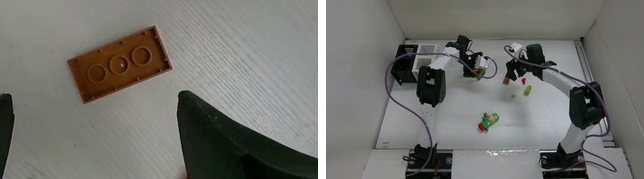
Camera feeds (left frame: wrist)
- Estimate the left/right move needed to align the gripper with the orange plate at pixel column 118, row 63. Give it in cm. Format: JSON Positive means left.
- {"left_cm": -1.3}
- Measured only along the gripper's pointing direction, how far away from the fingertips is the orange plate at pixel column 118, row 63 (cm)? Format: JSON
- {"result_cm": 7.0}
